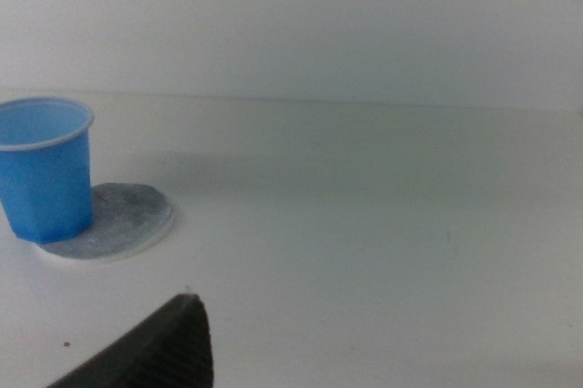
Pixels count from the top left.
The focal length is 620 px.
Measure how far the cup is from the gripper's fingertips. A rough figure will do. Tell me briefly.
About 363 mm straight-line.
